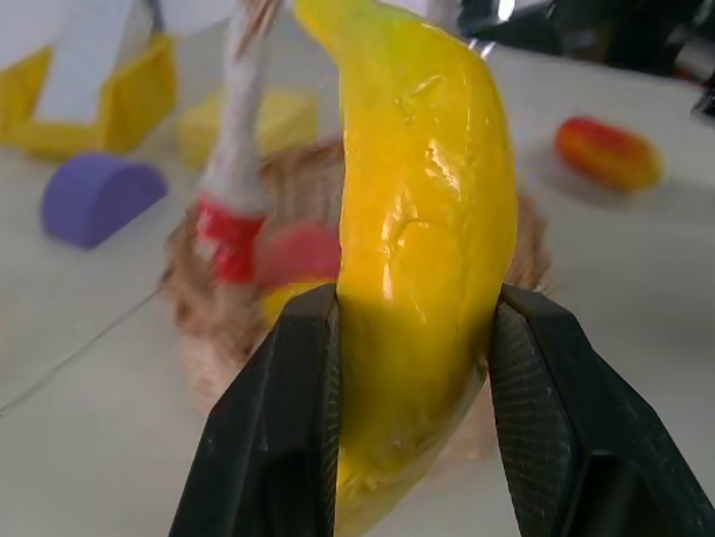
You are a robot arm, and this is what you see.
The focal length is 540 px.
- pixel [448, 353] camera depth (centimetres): 8.7
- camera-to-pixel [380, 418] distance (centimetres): 9.0
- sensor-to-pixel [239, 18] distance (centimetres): 16.7
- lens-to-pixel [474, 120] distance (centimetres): 8.9
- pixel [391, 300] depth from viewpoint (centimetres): 8.7
